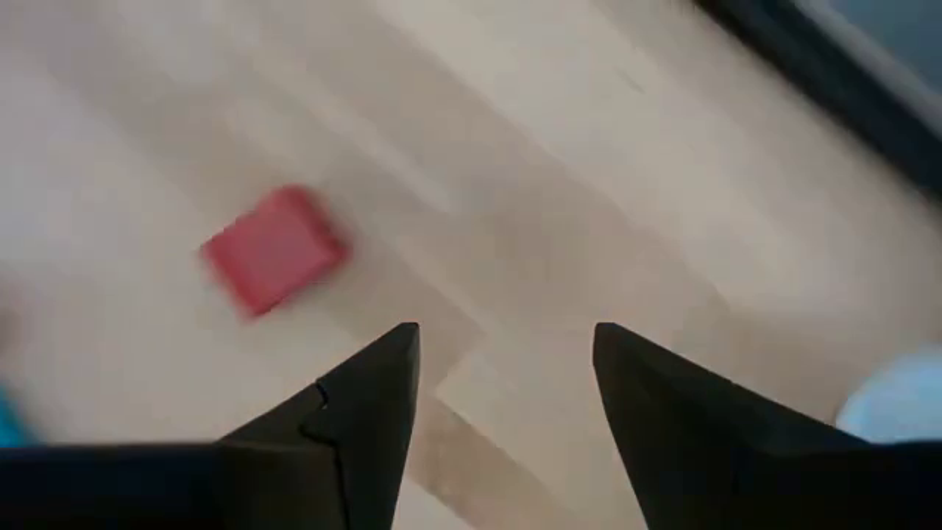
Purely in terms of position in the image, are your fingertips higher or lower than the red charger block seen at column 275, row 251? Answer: lower
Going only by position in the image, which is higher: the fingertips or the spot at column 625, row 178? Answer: the spot at column 625, row 178
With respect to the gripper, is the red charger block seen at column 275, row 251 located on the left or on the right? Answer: left
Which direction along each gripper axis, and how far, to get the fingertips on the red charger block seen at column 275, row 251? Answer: 107 mm to the left, 23 mm down, 128 mm forward
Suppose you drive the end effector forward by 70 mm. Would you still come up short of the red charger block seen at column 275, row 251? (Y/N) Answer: Y
